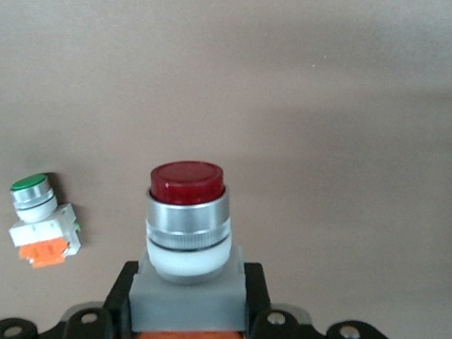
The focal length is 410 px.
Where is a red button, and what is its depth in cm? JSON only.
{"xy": [187, 182], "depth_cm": 12.3}
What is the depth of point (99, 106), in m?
0.295
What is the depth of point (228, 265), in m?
0.140
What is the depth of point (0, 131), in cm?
30.0
